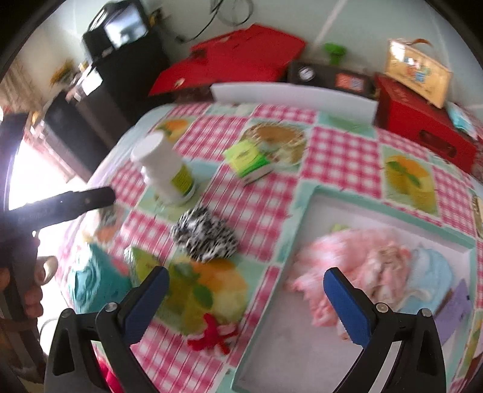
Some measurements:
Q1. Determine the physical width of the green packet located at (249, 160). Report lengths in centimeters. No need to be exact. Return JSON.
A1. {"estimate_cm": 5}

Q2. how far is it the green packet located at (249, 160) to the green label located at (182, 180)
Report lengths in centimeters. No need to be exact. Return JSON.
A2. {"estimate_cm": 9}

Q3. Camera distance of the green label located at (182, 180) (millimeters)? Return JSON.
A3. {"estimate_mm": 227}

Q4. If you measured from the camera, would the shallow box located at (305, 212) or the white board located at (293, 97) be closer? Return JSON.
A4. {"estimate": "shallow box"}

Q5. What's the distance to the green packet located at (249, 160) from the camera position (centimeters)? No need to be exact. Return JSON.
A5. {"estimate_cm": 24}

